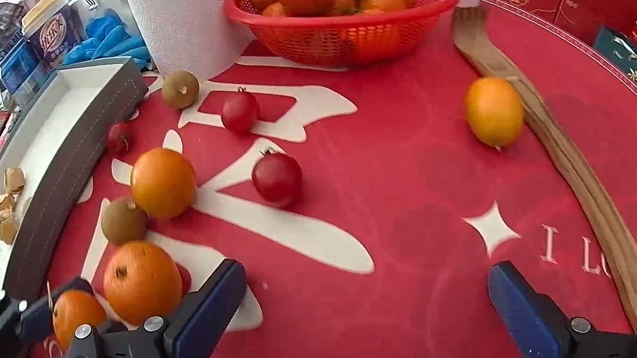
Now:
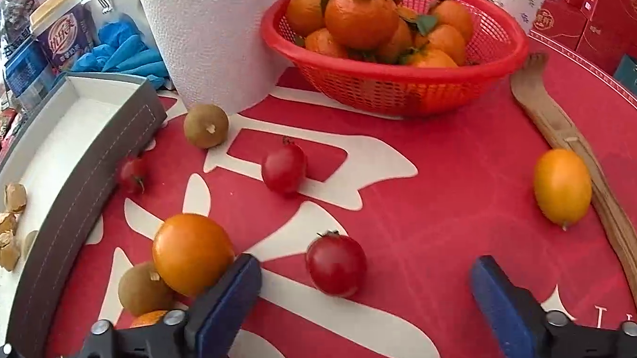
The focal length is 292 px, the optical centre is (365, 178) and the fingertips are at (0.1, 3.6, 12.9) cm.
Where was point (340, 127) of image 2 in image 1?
[293, 81]
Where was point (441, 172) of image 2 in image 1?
[379, 109]
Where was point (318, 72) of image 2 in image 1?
[269, 34]
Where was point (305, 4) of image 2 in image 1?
out of view
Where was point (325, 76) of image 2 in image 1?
[274, 36]
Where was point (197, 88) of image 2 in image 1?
[172, 60]
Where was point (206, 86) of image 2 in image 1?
[180, 58]
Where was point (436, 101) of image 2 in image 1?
[369, 48]
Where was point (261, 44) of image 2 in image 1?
[226, 20]
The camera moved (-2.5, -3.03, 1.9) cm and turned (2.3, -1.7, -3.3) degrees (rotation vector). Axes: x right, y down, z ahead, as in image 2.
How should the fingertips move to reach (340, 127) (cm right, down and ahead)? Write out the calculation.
In image 1: (293, 81)
Lens distortion: too large to triangulate
Estimated depth ≈ 16.7 cm
Right of the camera = (x - centre x) × depth / focal length = (340 - 365) × 16.7 / 292 = -1.4 cm
Down from the camera = (y - centre y) × depth / focal length = (127 - 178) × 16.7 / 292 = -2.9 cm
Offset = (right, down, depth) - fingertips = (-1.4, -2.9, 16.7) - (0.1, 3.6, 12.9) = (-1.5, -6.5, 3.8) cm
Between the fingers? no
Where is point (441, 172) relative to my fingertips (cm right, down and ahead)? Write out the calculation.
In image 1: (379, 109)
Lens distortion: small
With the camera's turn undone = (379, 109) rotated by (-2.3, 1.7, 3.3) degrees = (391, 122)
Disparity in x = 391 - 441 = -50 px
Pixels from centre = 391 - 365 = 26 px
Depth = (focal length × move right - pixels from centre × move ahead) / disparity = (292 × (-2.5) - 26 × 1.9) / (-50) = (-730 - 49.4) / (-50) = -779.4 / (-50) = 15.6 cm
Right of the camera = (x - centre x) × depth / focal length = (441 - 365) × 15.6 / 292 = 4.1 cm
Down from the camera = (y - centre y) × depth / focal length = (172 - 178) × 15.6 / 292 = -0.3 cm
Offset = (right, down, depth) - fingertips = (4.1, -0.3, 15.6) - (0.1, 3.6, 12.9) = (4.0, -3.9, 2.7) cm
Between the fingers? no
